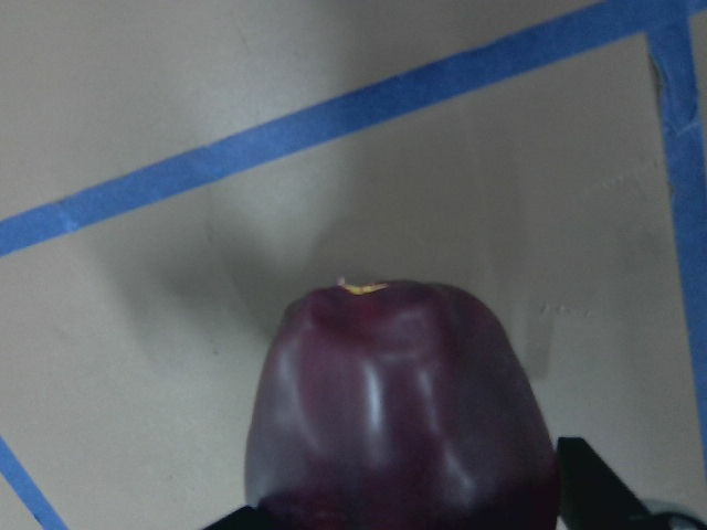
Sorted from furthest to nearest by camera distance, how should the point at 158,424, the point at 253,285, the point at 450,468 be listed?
1. the point at 158,424
2. the point at 253,285
3. the point at 450,468

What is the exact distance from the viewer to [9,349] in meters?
0.166

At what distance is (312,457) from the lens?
0.123 meters

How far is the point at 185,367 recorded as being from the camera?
167 mm

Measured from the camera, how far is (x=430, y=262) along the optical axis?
0.151 m

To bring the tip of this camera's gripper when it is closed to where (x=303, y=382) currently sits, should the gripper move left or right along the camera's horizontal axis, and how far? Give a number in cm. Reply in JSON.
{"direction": "left", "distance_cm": 2.6}

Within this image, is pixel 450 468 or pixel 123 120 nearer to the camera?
pixel 450 468

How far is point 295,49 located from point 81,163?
0.068 metres

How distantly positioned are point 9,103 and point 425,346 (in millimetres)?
128

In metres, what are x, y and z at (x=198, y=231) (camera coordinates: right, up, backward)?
(-0.046, 0.010, -0.149)

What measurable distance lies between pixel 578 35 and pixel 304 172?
0.256ft

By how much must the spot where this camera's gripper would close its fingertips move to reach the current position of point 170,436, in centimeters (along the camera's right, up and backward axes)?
(-7.7, -0.1, -1.7)

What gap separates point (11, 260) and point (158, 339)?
4.9cm

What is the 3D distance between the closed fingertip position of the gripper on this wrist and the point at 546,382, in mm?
53

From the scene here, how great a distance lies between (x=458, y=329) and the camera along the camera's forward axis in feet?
0.450

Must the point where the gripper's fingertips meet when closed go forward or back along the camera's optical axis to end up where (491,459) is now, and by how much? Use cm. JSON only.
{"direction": "back", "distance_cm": 4.1}

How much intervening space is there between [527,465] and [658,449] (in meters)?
0.079

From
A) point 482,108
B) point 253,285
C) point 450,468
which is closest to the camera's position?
point 450,468

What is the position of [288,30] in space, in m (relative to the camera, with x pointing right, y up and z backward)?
(-0.017, 0.060, -0.129)

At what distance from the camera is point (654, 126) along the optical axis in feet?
0.442

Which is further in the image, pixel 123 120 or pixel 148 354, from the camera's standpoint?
pixel 148 354

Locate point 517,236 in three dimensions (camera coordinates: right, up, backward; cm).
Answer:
(4.6, 0.9, -14.7)

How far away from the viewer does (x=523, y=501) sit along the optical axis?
120mm

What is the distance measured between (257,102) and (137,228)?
5.2 cm

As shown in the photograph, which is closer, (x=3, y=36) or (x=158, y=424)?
(x=3, y=36)

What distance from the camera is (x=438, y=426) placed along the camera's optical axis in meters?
0.116

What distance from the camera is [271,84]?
0.439 feet
